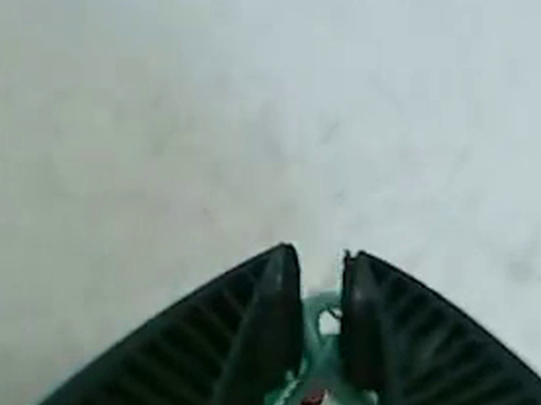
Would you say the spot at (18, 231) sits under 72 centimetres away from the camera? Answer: Yes
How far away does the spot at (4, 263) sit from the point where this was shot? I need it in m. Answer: 0.332 metres
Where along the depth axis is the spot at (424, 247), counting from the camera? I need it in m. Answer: 0.337 metres
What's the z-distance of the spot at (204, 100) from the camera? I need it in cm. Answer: 34.3 centimetres
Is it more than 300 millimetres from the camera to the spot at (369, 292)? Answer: No
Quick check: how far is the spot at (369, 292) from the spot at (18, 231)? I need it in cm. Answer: 22.8 centimetres
